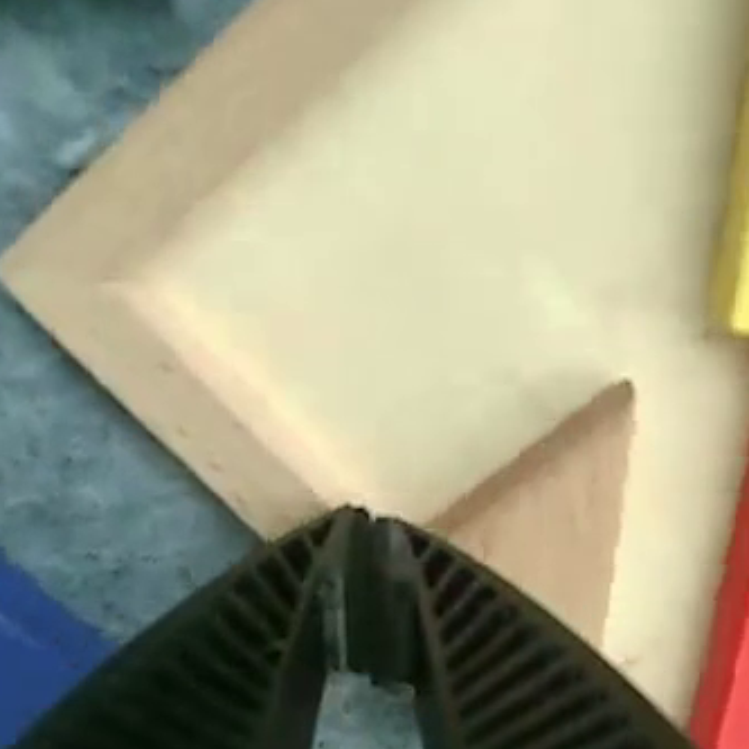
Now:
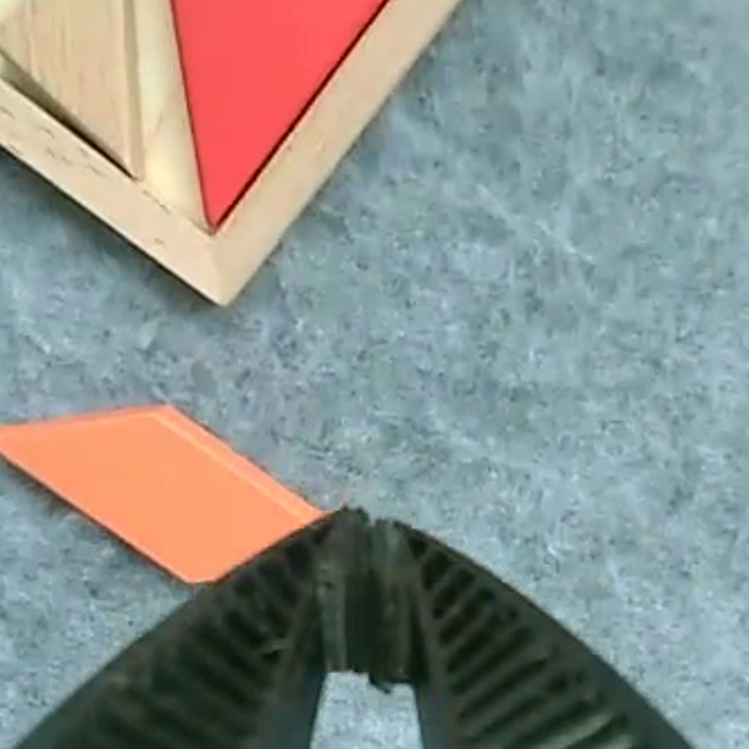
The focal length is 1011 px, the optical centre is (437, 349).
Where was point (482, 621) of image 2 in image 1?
on the gripper
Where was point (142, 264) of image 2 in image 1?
out of view
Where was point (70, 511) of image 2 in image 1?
out of view
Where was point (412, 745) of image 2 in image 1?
out of view
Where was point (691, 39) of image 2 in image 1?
out of view
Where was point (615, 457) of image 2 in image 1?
out of view
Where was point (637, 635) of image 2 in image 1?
out of view
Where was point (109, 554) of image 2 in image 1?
out of view
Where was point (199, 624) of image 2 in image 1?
on the gripper
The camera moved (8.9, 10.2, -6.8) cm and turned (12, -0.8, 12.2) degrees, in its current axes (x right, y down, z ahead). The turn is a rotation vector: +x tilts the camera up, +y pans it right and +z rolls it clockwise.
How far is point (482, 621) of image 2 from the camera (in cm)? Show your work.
In image 1: it moves with the camera, so can't triangulate
Estimated depth: about 10.1 cm
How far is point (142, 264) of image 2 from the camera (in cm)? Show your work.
In image 1: out of view, so can't triangulate
Estimated depth: about 19.5 cm
